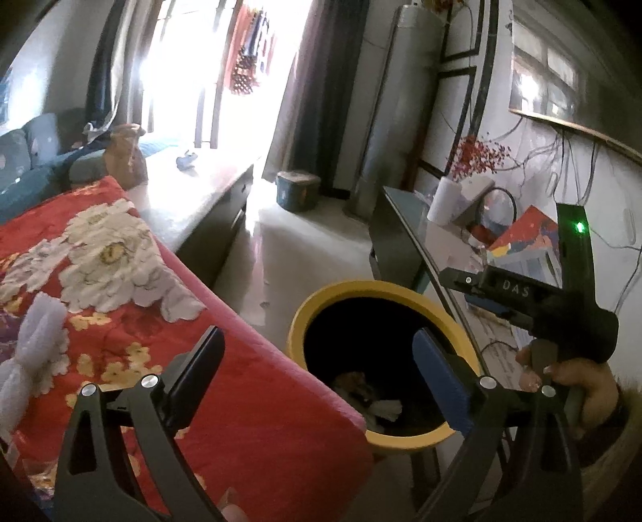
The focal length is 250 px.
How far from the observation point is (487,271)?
14.6cm

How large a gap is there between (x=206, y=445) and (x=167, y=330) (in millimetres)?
106

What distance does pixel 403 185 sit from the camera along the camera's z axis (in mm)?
1735

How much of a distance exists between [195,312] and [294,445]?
0.141 metres

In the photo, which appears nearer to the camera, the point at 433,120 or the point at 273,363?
the point at 273,363

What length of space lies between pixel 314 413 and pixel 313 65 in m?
1.993

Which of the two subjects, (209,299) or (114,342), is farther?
(209,299)

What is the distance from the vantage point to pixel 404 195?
115.2 cm

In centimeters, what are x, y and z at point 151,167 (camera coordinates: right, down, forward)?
(-86.3, -48.9, 97.4)

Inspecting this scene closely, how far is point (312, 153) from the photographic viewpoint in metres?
1.789

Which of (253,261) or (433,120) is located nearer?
(253,261)

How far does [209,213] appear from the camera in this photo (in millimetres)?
711

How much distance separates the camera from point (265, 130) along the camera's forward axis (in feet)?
7.589

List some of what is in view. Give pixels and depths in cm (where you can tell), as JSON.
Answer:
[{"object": "glass-topped table", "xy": [405, 225]}, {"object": "red floral blanket", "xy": [120, 261], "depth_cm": 22.1}, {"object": "blue-green tub", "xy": [297, 189], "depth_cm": 166.4}, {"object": "low dark cabinet", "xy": [209, 193], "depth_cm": 80.3}]

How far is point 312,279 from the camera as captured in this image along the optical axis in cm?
118.8

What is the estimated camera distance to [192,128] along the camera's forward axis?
6.212 ft

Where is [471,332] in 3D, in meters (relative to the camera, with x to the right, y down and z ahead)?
(0.326, 0.148, 0.443)

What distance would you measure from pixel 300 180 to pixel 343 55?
42.08 inches
